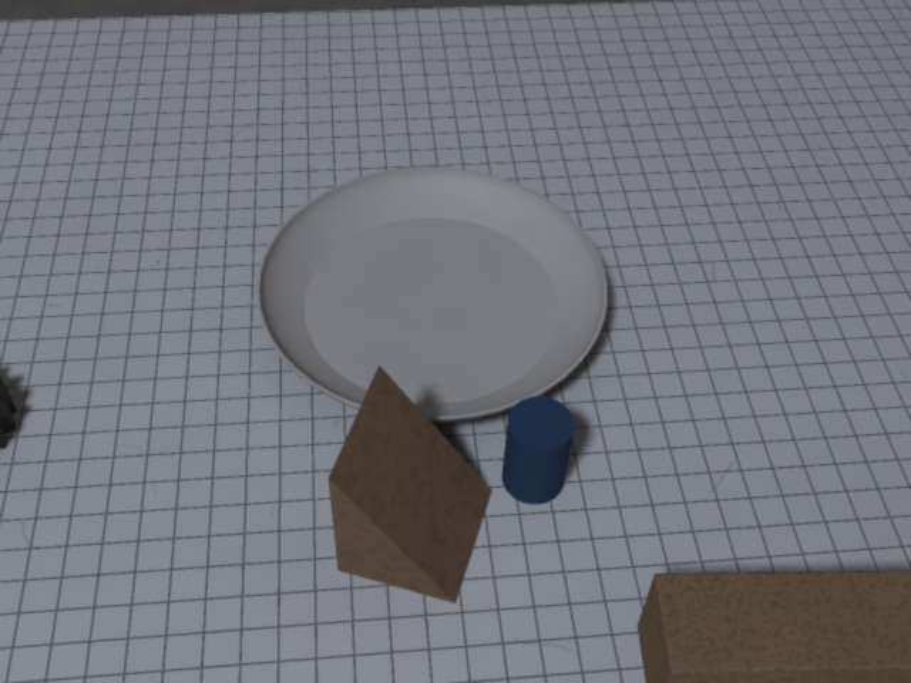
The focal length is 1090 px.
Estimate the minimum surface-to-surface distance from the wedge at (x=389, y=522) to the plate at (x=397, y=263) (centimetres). About 0.7 centimeters.
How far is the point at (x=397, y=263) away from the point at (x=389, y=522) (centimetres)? About 13.7 centimeters.
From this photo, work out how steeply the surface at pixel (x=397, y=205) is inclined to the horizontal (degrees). About 30 degrees.
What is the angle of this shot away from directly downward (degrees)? About 41 degrees.
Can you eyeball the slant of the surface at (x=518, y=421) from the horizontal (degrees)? About 0 degrees.
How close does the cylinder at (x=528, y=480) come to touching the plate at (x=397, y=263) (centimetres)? About 0.8 centimeters.
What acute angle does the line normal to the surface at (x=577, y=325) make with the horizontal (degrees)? About 58 degrees.
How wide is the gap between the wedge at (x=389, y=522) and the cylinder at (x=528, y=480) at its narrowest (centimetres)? About 0.4 centimeters.
